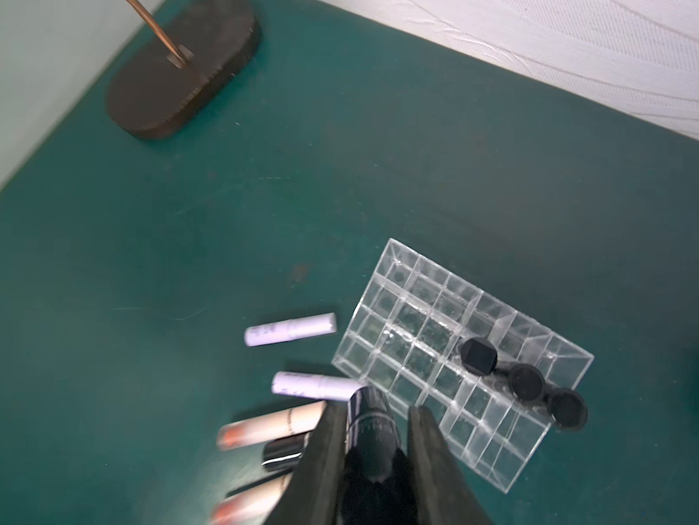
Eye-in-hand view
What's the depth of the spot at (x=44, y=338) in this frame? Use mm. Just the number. 337
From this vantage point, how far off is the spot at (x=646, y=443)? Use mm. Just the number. 210
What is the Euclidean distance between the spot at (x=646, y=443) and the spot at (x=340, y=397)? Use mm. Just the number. 238
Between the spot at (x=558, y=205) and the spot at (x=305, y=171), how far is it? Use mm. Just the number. 260
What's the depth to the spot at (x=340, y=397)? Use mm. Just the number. 253
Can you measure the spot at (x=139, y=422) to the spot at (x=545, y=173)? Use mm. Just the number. 450
